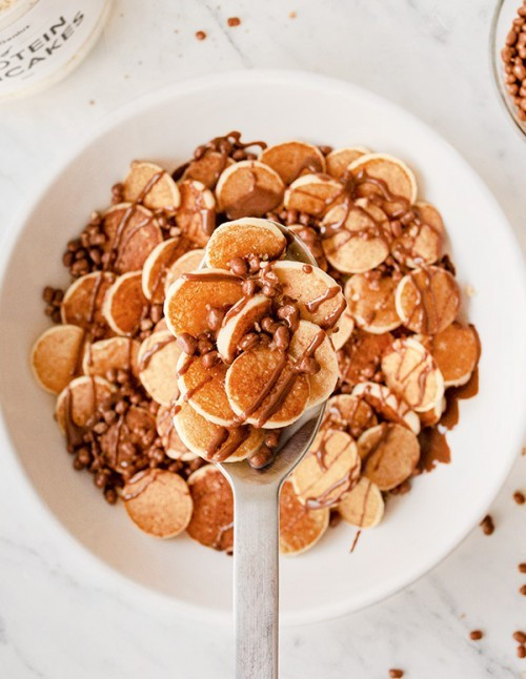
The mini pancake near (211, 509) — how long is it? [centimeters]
3.2 centimetres
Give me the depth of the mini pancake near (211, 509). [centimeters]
46.7 centimetres
